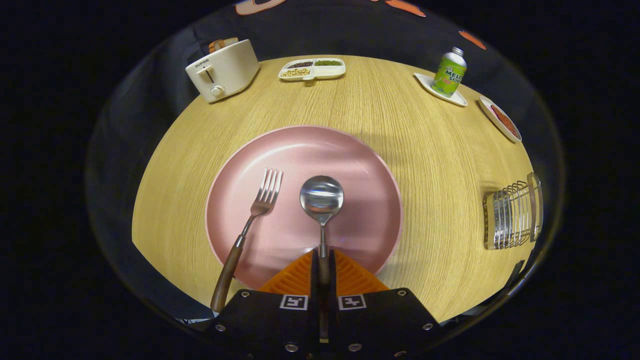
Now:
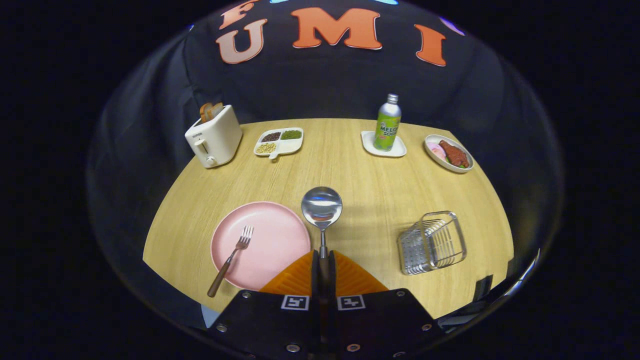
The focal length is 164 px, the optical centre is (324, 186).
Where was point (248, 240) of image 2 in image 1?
[273, 196]
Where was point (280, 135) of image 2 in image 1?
[312, 63]
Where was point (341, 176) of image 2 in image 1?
[408, 109]
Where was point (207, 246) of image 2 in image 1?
[201, 213]
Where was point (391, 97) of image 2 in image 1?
[456, 49]
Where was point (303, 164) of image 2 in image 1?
[352, 89]
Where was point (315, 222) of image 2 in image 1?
moved
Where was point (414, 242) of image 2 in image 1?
[500, 207]
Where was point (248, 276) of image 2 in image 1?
[273, 263]
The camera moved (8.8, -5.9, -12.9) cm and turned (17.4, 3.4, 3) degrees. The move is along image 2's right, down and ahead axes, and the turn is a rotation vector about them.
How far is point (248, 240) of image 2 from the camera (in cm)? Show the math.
In image 1: (273, 196)
Lens distortion: too large to triangulate
Depth by eye ~ 29.0 cm
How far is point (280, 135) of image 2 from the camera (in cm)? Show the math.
In image 1: (312, 63)
Lens distortion: too large to triangulate
Depth by eye ~ 54.1 cm
